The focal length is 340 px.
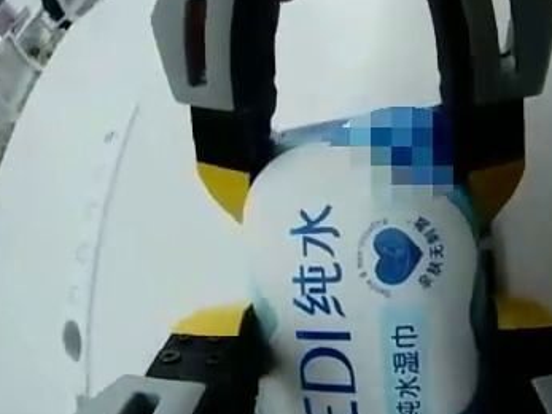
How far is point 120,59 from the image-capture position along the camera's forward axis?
41.1cm

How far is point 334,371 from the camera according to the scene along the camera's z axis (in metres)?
0.083

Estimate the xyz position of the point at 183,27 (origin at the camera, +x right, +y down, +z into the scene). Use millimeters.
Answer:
(-27, -46, 79)

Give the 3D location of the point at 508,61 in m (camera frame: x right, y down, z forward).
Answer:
(0.055, -0.035, 0.062)

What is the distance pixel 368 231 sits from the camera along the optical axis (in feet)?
0.278

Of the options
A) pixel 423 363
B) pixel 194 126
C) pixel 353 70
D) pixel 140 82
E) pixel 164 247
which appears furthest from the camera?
pixel 140 82

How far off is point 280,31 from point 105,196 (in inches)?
8.77

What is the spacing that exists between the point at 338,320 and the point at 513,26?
0.283 feet

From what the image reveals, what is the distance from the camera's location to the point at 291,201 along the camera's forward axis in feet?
0.317

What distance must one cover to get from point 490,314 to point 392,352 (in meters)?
0.035

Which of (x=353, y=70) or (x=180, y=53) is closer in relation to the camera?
(x=180, y=53)

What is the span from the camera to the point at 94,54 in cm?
48.7

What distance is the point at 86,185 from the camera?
1.075ft

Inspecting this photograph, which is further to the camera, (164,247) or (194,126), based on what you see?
(164,247)

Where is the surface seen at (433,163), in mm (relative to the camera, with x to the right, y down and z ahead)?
(44, -12, 86)

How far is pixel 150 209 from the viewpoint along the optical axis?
25.9 cm

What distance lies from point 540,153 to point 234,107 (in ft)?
0.508

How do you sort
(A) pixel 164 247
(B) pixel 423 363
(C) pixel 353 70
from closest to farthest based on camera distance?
1. (B) pixel 423 363
2. (C) pixel 353 70
3. (A) pixel 164 247

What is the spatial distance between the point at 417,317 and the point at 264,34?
0.087 metres

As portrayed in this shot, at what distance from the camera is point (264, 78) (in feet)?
0.321

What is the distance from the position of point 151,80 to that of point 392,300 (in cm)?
34.4

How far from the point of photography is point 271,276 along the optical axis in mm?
96

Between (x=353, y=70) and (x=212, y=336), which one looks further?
(x=353, y=70)
